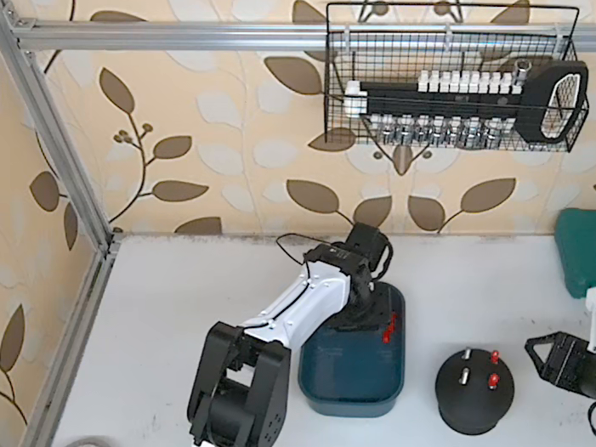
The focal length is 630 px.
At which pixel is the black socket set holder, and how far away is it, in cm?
(548, 100), 85.3 cm
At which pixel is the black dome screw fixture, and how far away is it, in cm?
(461, 418), 94.0 cm
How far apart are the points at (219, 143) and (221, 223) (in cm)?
19.3
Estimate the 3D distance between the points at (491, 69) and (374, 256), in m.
0.34
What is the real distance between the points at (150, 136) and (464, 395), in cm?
69.3
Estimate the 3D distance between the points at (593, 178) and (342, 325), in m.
0.56
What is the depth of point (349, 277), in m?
0.81
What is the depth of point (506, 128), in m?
0.89
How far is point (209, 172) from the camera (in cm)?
114.9
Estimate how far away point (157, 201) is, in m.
1.20
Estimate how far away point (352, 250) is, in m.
0.90
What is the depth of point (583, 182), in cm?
116.6
